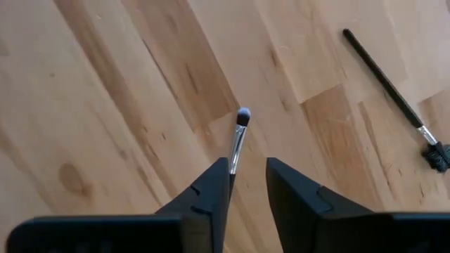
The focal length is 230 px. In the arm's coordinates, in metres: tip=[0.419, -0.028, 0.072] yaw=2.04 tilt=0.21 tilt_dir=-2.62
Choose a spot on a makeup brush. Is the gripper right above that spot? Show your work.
Makeup brush: at (436, 152)
Spot straight below the gripper: (243, 134)
Error right in the picture: about 0.165 m
Error up in the picture: about -0.015 m
Picture right, in the arm's axes = (cos(yaw), sin(yaw)) = (cos(2.04), sin(2.04)) = (-0.452, 0.892)
Picture up, in the arm's axes = (-sin(yaw), cos(yaw)) = (-0.892, -0.452)
Move = error right * picture right + error up * picture up = 0.165 * (-0.452, 0.892) + (-0.015) * (-0.892, -0.452) = (-0.061, 0.154) m
New position = tip + move = (0.419, -0.028) + (-0.061, 0.154) = (0.358, 0.126) m
Distance to move = sqrt((-0.061)^2 + 0.154^2) = 0.166 m
Lined up (within 0.02 m)? 0.166 >= 0.02, so no
